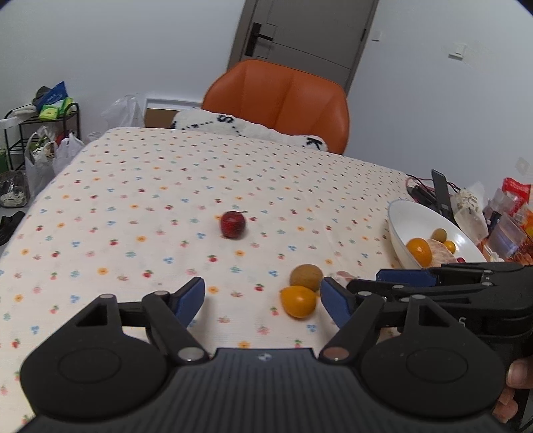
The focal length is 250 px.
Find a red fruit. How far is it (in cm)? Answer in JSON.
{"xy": [232, 221], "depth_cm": 22.4}
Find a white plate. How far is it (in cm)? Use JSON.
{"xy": [411, 220], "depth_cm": 32.1}
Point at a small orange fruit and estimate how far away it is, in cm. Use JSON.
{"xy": [417, 245], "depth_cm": 23.7}
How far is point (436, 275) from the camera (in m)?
0.17
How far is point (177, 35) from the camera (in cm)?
113.4
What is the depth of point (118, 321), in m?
0.07
